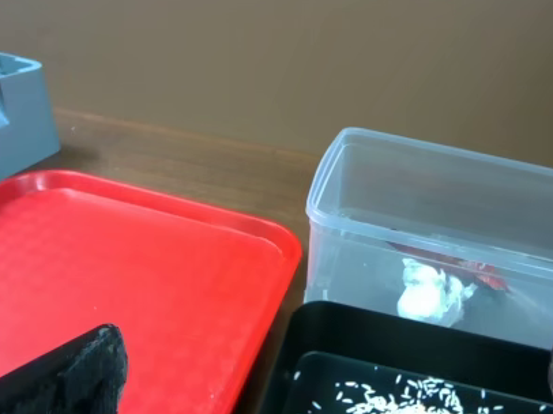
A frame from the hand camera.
How far must you still advance to be level with the red tray near (71, 252)? (in millimetres) A rough figure will do. Answer: 241 millimetres.
Tell the distance of the fingers tips to the black tray near (349, 345). (in millimetres) A rough figure will do. Answer: 236 millimetres.
In the left-right direction, how far is the red tray near (71, 252) from the fingers? (in millimetres) A rough figure will do. Answer: Left by 227 millimetres.
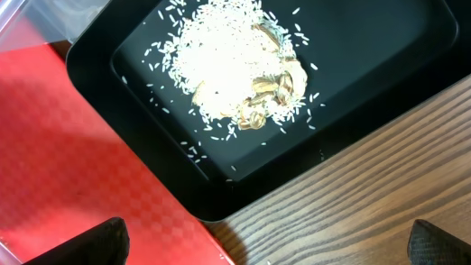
How far must you still advance to be level with the black tray near (403, 22)? (in millimetres) A rough figure will do. Answer: 155 millimetres.
Tell the distance of the fingers tips to the red tray near (67, 179). (in millimetres) A rough figure will do. Answer: 322 millimetres.
In the left-right direction, how far is the black tray near (403, 22) from the fingers? (in millimetres) A rough figure will do. Answer: Right by 99 millimetres.
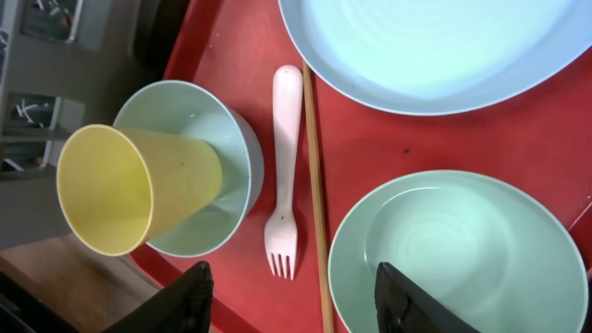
How far must you still advance to be level with the green bowl near (449, 223)? (in millimetres) A rough figure will do. Answer: 86 millimetres.
Tell the distance of the fingers tips to the red tray near (519, 141). (in millimetres) A rough figure will do. Answer: 163 millimetres.
In the left-right direction, how far is the green bowl near (449, 223) from the fingers? (in millimetres) A rough figure will do. Answer: Right by 98 millimetres.
